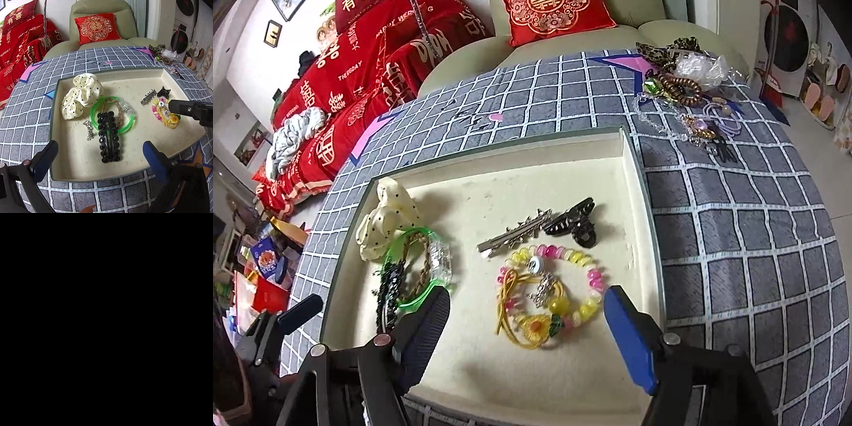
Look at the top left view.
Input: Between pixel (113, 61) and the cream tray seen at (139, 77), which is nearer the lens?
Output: the cream tray seen at (139, 77)
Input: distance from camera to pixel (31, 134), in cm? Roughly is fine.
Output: ~16 cm
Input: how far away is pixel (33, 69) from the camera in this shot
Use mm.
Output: ~344 mm
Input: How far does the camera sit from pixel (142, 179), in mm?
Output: ~119 mm
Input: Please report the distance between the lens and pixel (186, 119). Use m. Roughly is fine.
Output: ~0.18 m
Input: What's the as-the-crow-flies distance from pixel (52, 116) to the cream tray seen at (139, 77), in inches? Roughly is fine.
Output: ~9 in
